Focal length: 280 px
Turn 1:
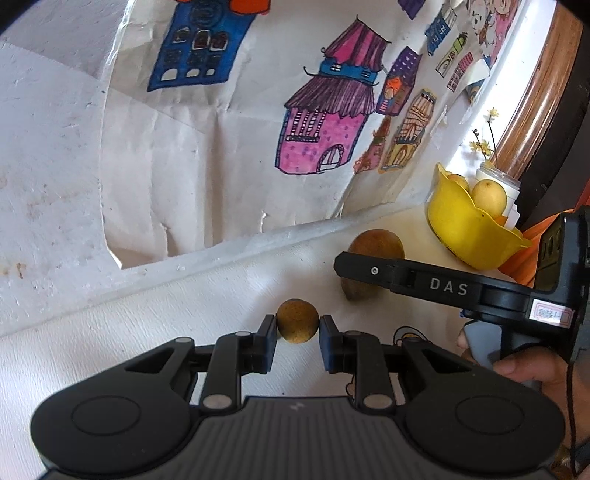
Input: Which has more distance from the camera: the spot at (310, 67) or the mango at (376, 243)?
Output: The mango at (376, 243).
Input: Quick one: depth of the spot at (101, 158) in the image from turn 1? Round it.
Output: Approximately 8 centimetres.
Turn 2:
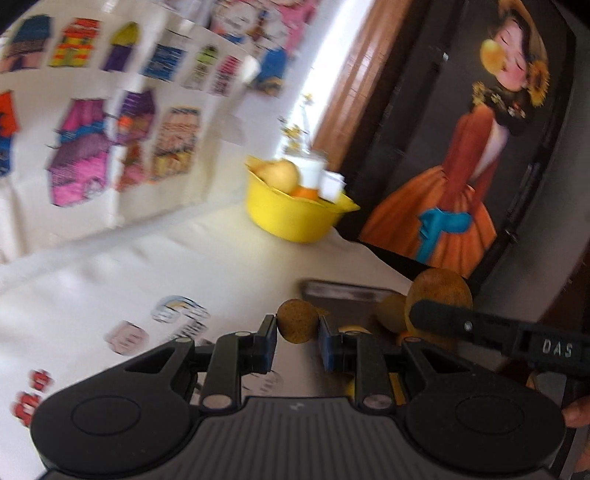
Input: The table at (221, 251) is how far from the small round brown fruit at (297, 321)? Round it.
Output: Approximately 27 centimetres.
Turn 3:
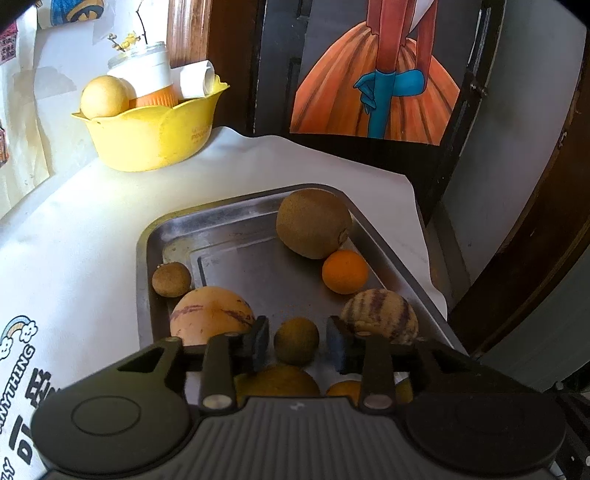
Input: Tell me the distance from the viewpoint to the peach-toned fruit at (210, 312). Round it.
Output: Approximately 13 centimetres.
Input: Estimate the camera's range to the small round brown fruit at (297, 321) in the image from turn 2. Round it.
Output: Approximately 14 centimetres.
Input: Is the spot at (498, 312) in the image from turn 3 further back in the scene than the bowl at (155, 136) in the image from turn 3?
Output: Yes.
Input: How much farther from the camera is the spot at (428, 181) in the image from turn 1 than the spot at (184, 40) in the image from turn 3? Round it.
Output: 14 centimetres.
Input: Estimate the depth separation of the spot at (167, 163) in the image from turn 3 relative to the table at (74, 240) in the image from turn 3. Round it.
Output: Approximately 9 centimetres.
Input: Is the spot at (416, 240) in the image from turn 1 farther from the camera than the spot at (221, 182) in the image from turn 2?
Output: No.
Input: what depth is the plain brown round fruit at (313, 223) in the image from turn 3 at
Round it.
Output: Approximately 20 centimetres.
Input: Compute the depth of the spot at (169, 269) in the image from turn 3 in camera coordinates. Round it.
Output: Approximately 18 centimetres.
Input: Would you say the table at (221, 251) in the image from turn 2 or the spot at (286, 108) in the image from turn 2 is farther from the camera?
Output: The spot at (286, 108) in the image from turn 2.
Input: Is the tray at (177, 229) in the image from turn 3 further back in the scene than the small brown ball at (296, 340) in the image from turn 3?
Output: Yes.
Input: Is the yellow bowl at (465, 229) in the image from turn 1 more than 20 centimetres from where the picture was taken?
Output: Yes.
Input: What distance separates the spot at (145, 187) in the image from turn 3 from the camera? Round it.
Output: Approximately 28 centimetres.
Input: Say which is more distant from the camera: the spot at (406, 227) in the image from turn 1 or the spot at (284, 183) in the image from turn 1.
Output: The spot at (406, 227) in the image from turn 1.
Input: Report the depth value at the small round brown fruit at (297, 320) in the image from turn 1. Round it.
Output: Approximately 14 centimetres.
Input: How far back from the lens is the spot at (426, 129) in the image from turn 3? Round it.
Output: Approximately 79 centimetres.
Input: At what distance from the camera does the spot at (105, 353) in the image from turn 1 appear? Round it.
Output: Approximately 11 centimetres.
